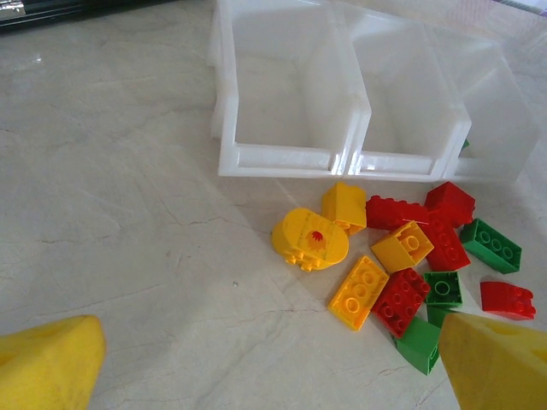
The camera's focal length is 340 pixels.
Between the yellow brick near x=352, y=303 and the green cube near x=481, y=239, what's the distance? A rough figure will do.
Somewhere around 18 cm.

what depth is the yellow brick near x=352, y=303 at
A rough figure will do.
I'd say 30 cm.

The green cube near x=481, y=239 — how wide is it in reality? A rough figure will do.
It measures about 4 cm.

